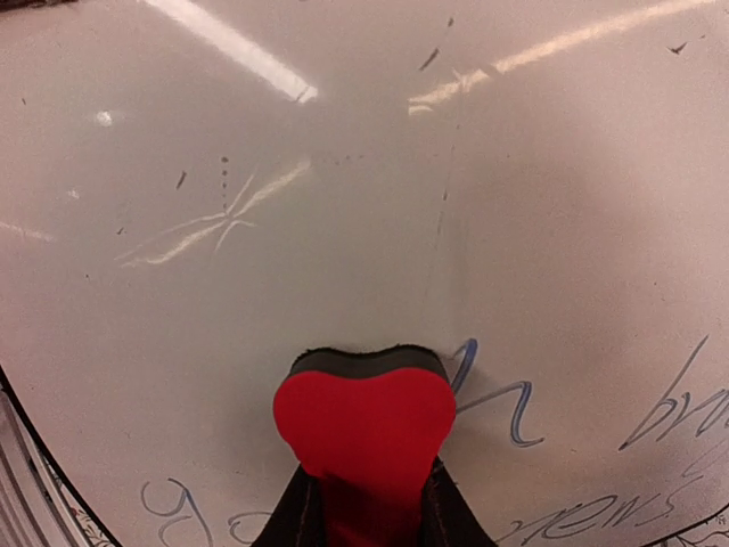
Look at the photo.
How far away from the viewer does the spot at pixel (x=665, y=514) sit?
about 135 millimetres
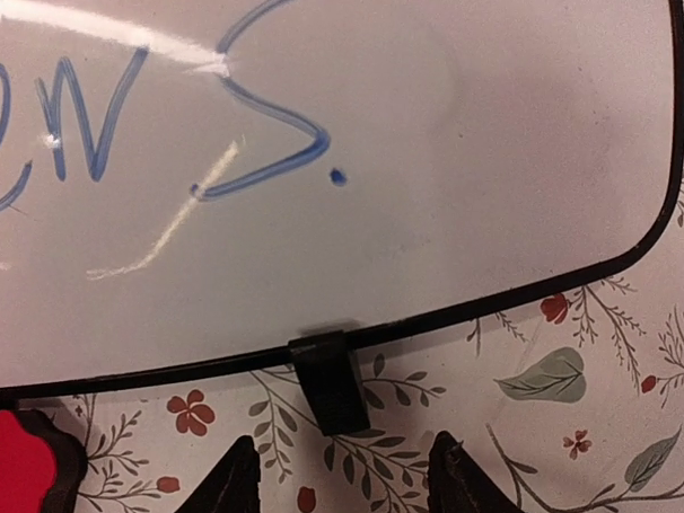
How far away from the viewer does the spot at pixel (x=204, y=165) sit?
about 73 millimetres
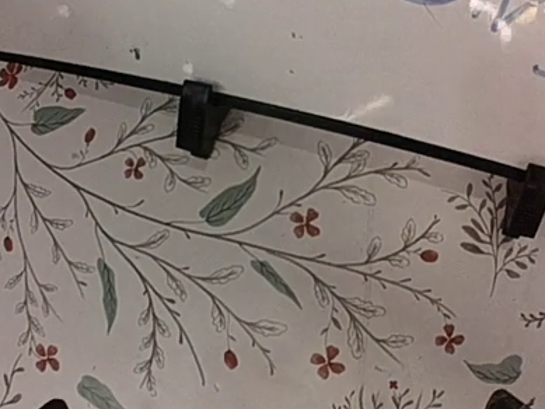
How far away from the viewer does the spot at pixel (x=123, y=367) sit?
about 203 millimetres
